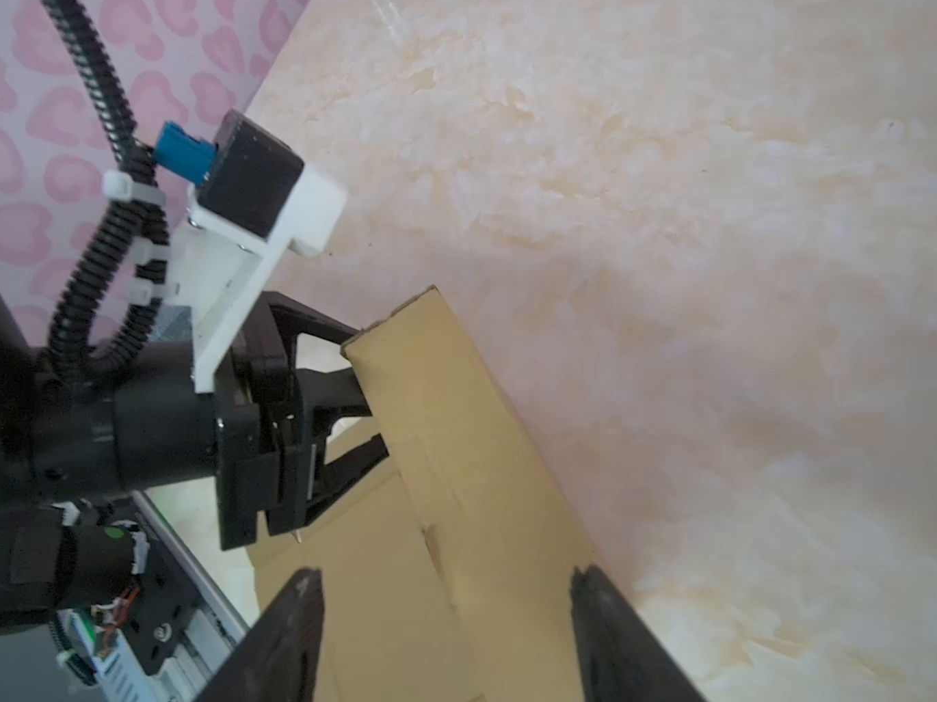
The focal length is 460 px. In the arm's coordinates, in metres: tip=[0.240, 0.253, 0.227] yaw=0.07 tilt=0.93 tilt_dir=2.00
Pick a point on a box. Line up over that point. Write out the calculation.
Box: pixel (449, 550)
Spot straight below the gripper: (518, 572)
Offset right in the image ≈ -0.023 m
Offset up in the image ≈ 0.006 m
Image right, in the arm's axes = (cos(yaw), sin(yaw)) = (cos(0.07), sin(0.07)) = (0.998, 0.070)
Image up, in the arm's axes = (-sin(yaw), cos(yaw)) = (-0.070, 0.998)
Move = offset right * image right + offset up * image up = -0.023 * (0.998, 0.070) + 0.006 * (-0.070, 0.998) = (-0.023, 0.004) m
Target = tip + move = (0.240, 0.253) + (-0.023, 0.004) = (0.217, 0.257) m
Length of the move = sqrt((-0.023)^2 + 0.004^2) = 0.023 m
Lined up to begin with (within 0.02 m)? 0.023 >= 0.02, so no
